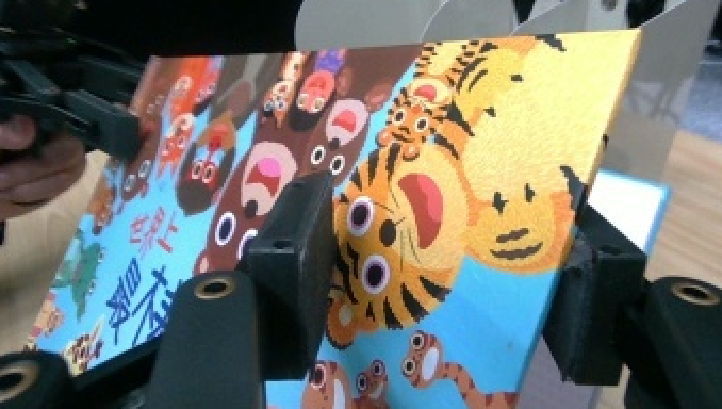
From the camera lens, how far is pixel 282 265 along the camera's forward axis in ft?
0.23

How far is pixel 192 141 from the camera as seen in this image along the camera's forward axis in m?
0.20

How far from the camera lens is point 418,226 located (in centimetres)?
9.2

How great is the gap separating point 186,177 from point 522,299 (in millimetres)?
160

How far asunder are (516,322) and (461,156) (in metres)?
0.03

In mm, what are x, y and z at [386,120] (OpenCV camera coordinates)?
(6, -20, 111)

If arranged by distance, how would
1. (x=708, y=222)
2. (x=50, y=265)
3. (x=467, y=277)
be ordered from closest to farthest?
(x=467, y=277)
(x=708, y=222)
(x=50, y=265)

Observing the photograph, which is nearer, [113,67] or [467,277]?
[467,277]

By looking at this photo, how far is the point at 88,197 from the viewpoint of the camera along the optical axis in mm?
479

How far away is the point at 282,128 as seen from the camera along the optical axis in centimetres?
16.1

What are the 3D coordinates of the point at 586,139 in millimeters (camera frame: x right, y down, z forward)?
(38, -11, 76)

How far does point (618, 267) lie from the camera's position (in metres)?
0.07

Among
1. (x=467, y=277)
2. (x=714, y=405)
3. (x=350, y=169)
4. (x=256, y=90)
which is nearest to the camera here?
(x=714, y=405)

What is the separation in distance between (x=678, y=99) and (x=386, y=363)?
0.24 metres

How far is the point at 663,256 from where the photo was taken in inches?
11.76

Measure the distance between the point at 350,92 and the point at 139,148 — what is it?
5.96 inches

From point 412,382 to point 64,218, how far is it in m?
0.48

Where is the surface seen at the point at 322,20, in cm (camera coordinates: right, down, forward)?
(-2.7, -13.0, 32.3)

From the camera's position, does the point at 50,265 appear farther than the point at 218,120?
Yes

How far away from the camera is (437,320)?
83 millimetres

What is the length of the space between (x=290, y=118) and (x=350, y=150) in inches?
1.84

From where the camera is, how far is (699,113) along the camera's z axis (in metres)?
1.35

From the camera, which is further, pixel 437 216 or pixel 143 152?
pixel 143 152
